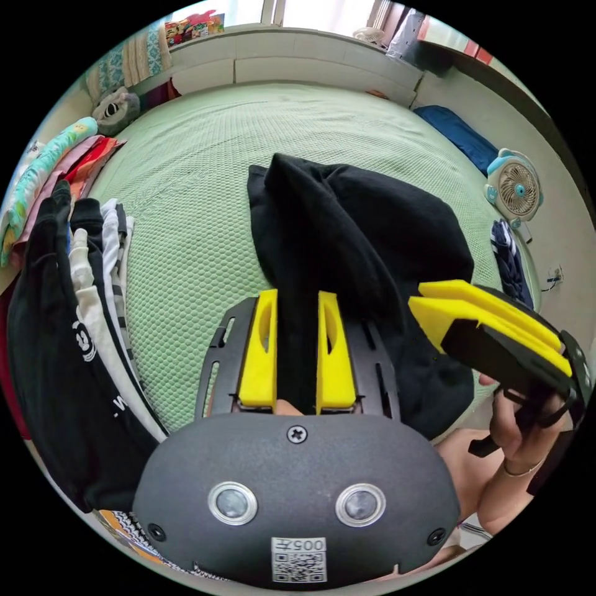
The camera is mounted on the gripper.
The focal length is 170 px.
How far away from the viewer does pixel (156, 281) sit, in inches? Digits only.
8.1

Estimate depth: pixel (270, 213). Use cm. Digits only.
23.0

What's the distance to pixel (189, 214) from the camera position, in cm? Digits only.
24.0

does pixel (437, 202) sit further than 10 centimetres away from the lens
yes

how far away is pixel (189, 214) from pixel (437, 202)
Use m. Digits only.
0.416

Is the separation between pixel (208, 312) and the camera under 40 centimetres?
yes

